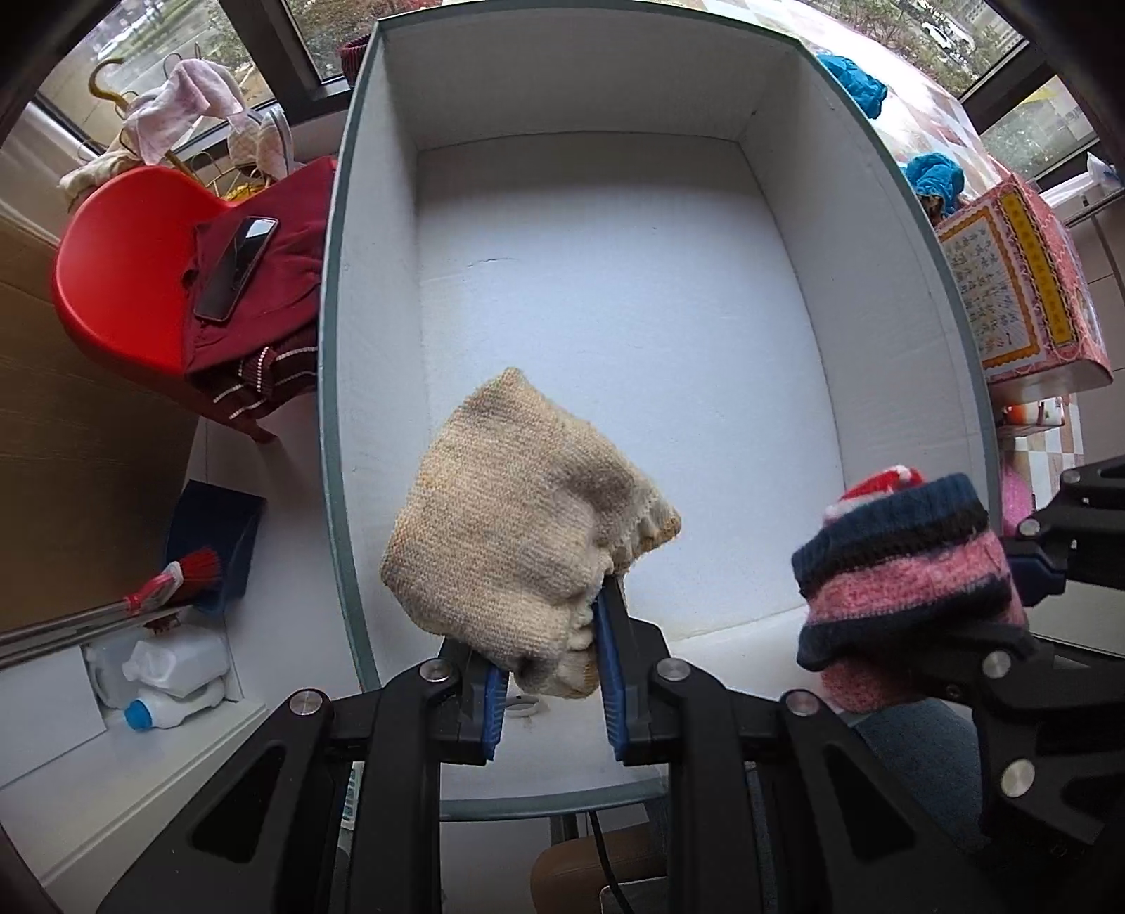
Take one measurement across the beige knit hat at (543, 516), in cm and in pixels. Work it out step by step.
Actual span ~ 4.9 cm
Endpoints: (466, 644), (596, 429)
Span in pixels = sqrt((596 - 466)**2 + (644 - 429)**2) = 251 px
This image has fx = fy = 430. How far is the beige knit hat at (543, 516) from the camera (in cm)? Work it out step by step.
Depth = focal length * actual span / span in pixels = 430 * 4.9 / 251 = 8.4 cm
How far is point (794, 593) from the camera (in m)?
0.18
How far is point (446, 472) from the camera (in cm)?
7.6
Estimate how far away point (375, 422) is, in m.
0.11
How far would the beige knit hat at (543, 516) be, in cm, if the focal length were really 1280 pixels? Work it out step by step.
Depth = focal length * actual span / span in pixels = 1280 * 4.9 / 251 = 25.0 cm
